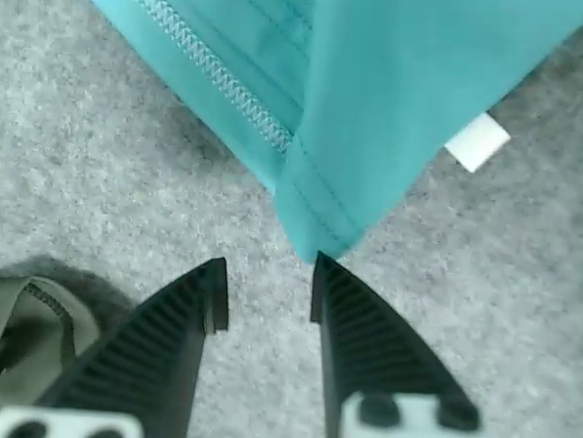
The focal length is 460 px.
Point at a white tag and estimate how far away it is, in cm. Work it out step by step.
Pixel: (477, 142)
Endpoints: (465, 128), (490, 155)
Size in the image = √((490 - 465)² + (155 - 128)²) = 37 px
Real size ≈ 1.1 cm
Depth = focal length × real size / size in the image = 460 × 1.1 / 37 = 13.7 cm
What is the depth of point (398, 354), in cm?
9.0
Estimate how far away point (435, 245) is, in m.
0.151
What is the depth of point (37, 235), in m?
0.177
